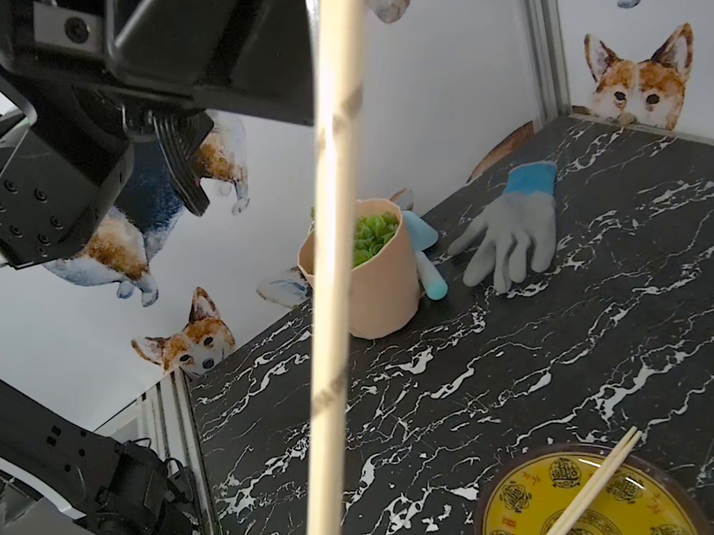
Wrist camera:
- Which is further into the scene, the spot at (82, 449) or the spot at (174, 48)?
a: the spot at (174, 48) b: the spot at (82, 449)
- b
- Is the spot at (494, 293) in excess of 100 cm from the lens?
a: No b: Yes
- a
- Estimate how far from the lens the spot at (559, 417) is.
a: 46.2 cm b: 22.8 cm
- a
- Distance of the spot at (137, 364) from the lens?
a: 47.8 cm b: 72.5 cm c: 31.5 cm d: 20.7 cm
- b
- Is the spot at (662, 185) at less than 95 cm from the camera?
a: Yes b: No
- a
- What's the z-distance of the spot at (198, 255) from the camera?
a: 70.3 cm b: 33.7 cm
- a
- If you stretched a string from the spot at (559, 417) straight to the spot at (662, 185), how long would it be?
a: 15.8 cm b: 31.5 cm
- b
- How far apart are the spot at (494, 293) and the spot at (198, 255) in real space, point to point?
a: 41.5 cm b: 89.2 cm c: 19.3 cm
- a
